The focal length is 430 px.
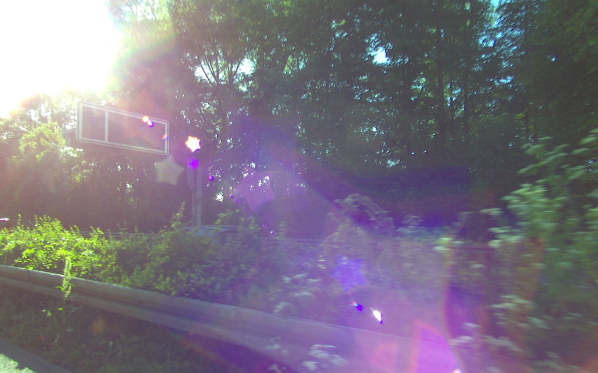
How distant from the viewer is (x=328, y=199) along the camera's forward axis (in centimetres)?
2219

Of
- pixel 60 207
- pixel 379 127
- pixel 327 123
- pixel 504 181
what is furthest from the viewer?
pixel 60 207

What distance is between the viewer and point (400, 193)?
19.5 meters

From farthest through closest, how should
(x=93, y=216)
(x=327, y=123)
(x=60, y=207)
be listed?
(x=60, y=207), (x=93, y=216), (x=327, y=123)

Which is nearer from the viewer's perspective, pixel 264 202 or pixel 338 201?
pixel 338 201

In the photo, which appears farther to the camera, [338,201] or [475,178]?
[338,201]

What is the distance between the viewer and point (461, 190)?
18.5 metres

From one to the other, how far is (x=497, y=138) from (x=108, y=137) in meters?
17.6

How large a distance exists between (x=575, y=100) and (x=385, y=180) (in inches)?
310

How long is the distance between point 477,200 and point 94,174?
33973 mm

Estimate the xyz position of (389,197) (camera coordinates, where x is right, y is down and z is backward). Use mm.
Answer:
(3996, 518, -19749)

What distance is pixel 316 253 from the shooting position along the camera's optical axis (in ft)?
12.5

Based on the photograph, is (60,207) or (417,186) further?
(60,207)

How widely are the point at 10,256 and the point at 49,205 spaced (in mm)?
38795

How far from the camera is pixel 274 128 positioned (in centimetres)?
2403

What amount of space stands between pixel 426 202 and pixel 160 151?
14.3 meters

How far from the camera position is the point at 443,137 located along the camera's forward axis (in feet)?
63.8

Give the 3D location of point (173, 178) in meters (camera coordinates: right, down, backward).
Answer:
(-8.45, -0.57, -28.09)

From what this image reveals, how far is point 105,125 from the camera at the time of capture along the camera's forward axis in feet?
69.1

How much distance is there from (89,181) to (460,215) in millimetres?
33445

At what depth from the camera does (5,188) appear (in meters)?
52.7

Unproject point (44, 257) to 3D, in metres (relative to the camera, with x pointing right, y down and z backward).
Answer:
(-3.71, 1.00, -5.83)

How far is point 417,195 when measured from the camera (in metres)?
18.9
